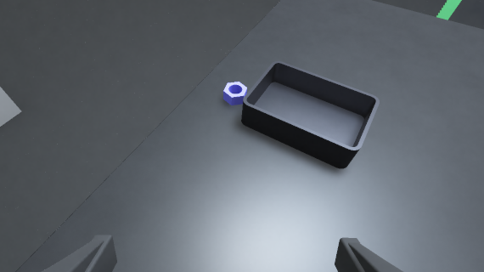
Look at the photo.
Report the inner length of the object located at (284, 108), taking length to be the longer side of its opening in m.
0.15 m
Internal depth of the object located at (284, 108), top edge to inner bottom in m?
0.04 m
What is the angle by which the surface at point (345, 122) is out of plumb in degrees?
90°
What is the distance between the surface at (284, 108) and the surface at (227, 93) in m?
0.09 m
